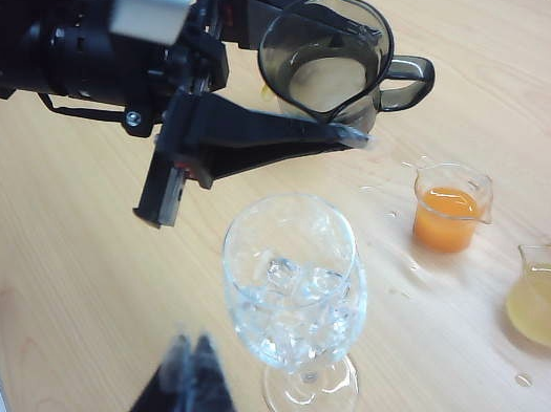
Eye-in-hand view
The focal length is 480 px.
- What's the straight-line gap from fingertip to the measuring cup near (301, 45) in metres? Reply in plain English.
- Close to 0.16 m.
